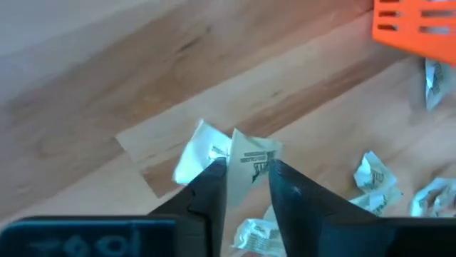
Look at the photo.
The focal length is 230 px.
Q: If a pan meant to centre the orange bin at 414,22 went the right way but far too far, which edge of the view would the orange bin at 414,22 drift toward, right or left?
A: left
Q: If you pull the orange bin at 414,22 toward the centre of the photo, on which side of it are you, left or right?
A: left
